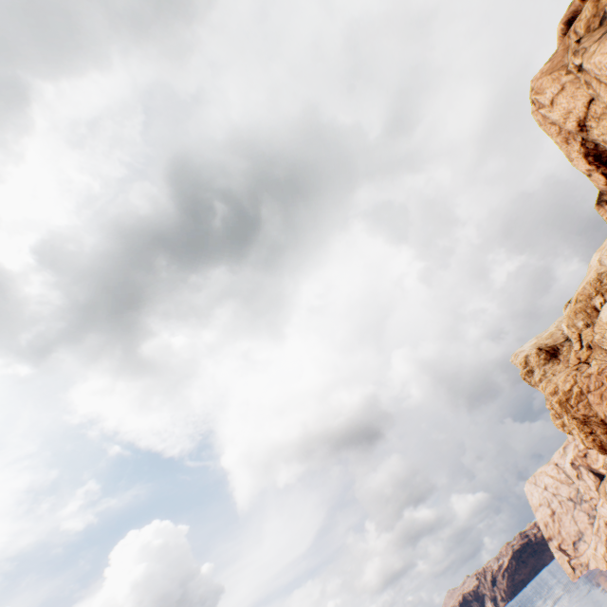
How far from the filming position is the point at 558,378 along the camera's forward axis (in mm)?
55438

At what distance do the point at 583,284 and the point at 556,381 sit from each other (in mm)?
18179

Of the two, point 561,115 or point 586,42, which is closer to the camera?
point 586,42

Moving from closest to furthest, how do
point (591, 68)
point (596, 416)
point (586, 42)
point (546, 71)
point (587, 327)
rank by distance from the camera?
point (591, 68) < point (586, 42) < point (546, 71) < point (596, 416) < point (587, 327)

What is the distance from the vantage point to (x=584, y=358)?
5219 cm

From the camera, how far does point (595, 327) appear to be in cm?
5066

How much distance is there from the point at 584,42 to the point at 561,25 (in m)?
7.79

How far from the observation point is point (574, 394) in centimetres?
4956

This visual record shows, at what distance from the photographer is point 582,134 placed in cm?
1402

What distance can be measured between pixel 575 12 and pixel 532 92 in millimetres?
6170

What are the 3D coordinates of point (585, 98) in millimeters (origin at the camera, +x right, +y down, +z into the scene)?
(11694, -8510, 12578)

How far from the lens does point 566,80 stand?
41.5 ft

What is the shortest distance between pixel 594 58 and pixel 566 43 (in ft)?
21.9

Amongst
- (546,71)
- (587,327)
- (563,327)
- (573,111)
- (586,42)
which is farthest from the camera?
(563,327)

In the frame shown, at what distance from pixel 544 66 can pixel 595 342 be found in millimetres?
52723

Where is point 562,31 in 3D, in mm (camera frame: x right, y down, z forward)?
(14677, -15374, 17172)

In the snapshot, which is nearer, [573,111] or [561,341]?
[573,111]

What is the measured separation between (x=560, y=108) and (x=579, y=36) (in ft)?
10.0

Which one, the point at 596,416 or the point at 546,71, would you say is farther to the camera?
the point at 596,416

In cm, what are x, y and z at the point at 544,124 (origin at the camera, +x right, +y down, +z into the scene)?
(1224, -907, 1539)

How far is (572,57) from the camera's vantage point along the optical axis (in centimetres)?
1201

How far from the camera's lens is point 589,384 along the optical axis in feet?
157

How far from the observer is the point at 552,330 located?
215 feet
